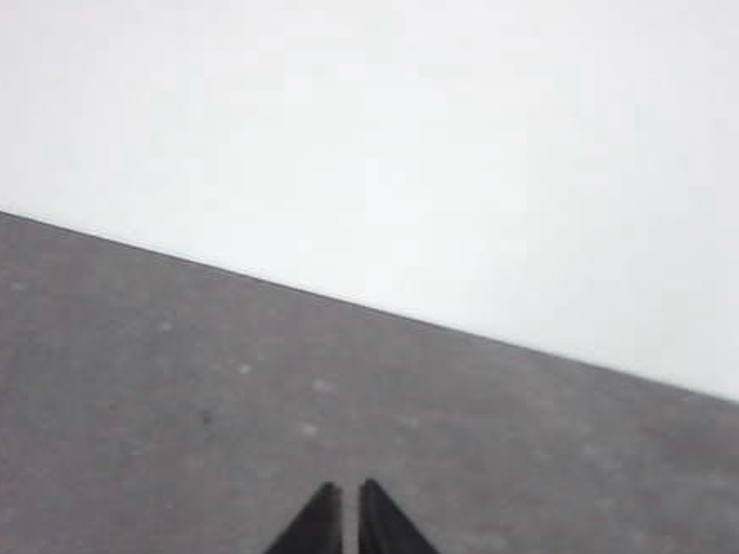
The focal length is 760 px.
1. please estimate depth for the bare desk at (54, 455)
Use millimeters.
438 mm or so.
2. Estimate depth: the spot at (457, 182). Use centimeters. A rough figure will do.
78 cm.
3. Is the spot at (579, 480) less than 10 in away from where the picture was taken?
No.
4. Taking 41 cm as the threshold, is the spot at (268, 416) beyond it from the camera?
Yes.
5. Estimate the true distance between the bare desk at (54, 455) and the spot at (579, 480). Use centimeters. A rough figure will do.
roughly 42 cm
